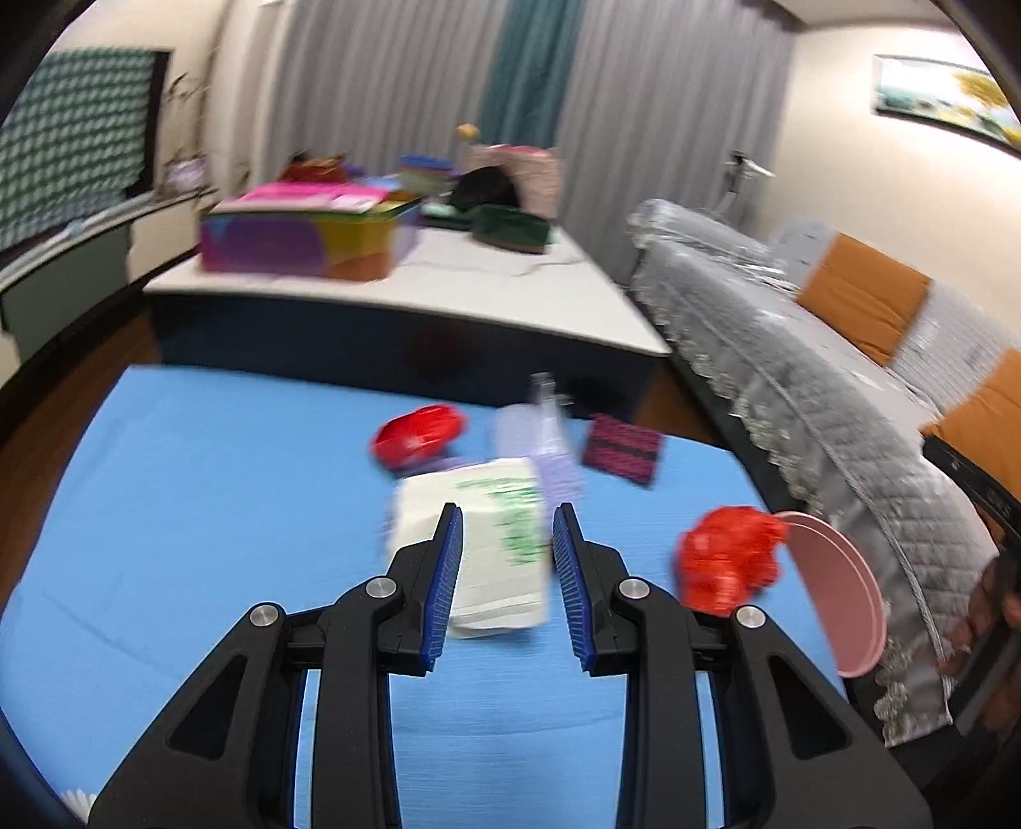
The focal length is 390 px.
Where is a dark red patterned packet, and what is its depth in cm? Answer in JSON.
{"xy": [625, 450], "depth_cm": 35.7}
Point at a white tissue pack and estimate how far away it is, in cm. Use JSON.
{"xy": [505, 559], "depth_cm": 20.9}
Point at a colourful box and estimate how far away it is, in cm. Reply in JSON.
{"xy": [335, 231], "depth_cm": 31.5}
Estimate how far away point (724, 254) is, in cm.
150.2
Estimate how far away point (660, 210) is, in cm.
146.2
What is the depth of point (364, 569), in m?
0.229
